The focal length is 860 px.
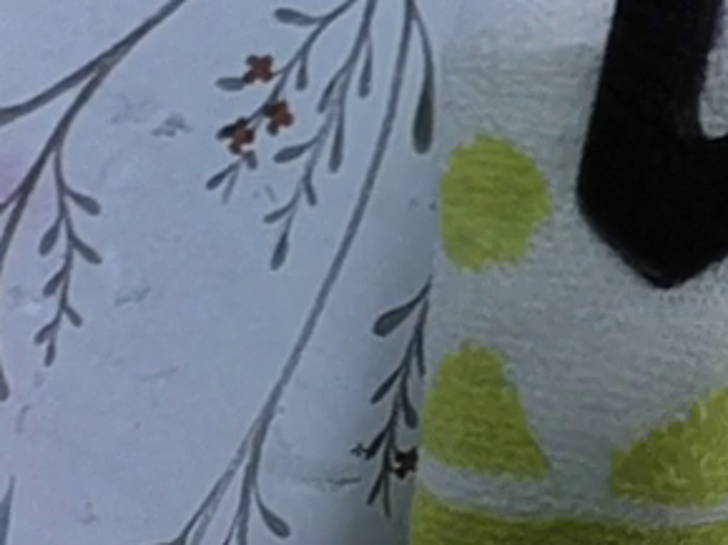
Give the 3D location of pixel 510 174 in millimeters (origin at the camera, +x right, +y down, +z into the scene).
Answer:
(15, -10, 87)

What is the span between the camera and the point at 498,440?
0.283ft

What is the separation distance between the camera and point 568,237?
0.084m

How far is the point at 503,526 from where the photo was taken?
0.086 m

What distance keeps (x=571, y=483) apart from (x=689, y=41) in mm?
46

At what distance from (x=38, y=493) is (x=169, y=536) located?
0.056 feet

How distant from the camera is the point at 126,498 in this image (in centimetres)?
10.3

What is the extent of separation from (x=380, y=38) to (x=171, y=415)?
0.054 metres

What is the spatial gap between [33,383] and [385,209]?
0.049 metres

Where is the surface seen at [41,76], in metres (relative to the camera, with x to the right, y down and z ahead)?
(-0.039, -0.022, 0.095)

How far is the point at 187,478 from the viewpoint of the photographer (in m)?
0.105

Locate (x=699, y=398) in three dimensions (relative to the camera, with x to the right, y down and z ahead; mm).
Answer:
(33, 13, 80)

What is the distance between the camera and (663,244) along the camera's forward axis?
3.16 inches

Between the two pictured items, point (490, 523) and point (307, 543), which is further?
point (307, 543)

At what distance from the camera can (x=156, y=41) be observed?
3.91 inches

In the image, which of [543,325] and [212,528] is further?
[212,528]

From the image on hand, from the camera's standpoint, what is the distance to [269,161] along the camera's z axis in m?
0.105

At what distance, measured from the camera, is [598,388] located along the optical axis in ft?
0.271

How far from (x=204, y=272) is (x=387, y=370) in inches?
1.07

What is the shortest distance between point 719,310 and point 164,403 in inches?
2.56

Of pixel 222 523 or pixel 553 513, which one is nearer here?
pixel 553 513
